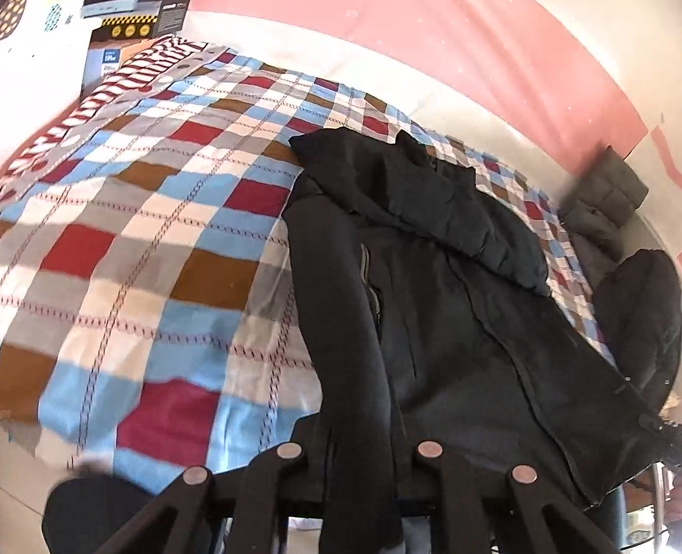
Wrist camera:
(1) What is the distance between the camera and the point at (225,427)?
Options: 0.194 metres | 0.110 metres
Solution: 0.194 metres
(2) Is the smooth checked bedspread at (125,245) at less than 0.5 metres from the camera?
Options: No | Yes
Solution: Yes
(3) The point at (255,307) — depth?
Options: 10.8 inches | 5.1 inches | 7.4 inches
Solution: 10.8 inches
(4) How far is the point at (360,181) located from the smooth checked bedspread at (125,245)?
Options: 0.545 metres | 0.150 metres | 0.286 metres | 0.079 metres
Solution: 0.286 metres
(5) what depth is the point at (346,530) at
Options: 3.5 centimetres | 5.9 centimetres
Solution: 5.9 centimetres
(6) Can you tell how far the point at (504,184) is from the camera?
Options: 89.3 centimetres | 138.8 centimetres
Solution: 89.3 centimetres
